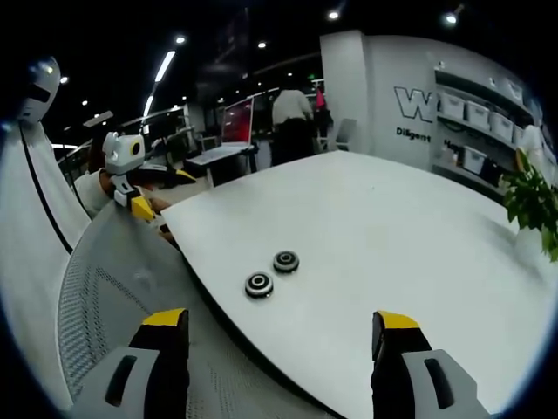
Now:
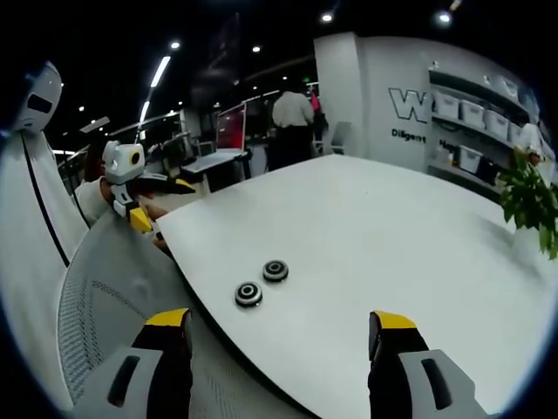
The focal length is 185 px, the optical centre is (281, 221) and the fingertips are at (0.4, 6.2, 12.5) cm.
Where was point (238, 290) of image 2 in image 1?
[248, 280]
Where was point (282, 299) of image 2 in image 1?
[292, 291]
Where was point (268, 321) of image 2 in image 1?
[278, 313]
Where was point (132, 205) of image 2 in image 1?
[134, 194]
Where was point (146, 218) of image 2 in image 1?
[150, 209]
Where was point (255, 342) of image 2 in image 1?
[265, 334]
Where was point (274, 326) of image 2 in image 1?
[285, 317]
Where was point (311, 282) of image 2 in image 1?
[321, 274]
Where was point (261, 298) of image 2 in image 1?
[271, 289]
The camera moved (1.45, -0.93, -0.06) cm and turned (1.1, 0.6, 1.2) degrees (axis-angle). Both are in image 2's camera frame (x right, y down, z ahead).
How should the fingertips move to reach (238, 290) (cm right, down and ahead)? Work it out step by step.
Same point in image 1: (248, 280)
Lens distortion: small
Without the rotation = (248, 280) rotated by (-1.1, -0.6, -1.2) degrees = (247, 285)
Disparity in x = 247 - 238 = 9 px, too small to triangulate
Depth: about 26.4 cm
Right of the camera: about -6.6 cm
Down from the camera: about 10.5 cm
From the fingertips = (right, down, depth) - fingertips = (-6.6, 10.5, 26.4) - (0.4, 6.2, 12.5) = (-7.0, 4.3, 13.9) cm
Between the fingers? no
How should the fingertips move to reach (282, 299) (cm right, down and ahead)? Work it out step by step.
Same point in image 1: (292, 291)
Lens distortion: small
Without the rotation = (292, 291) rotated by (-1.1, -0.6, -1.2) degrees = (292, 295)
Disparity in x = 292 - 282 = 10 px
Pixels from centre = 292 - 281 = 11 px
Depth = (focal length * move right - pixels from centre * move ahead) / disparity = (185 * 1.45 - 11 * (-0.06)) / 10 = (268.25 - (-0.66)) / 10 = 268.91 / 10 = 26.9 cm
Right of the camera: about 0.1 cm
Down from the camera: about 12.2 cm
From the fingertips = (right, down, depth) - fingertips = (0.1, 12.2, 26.9) - (0.4, 6.2, 12.5) = (-0.3, 6.0, 14.4) cm
Between the fingers? no
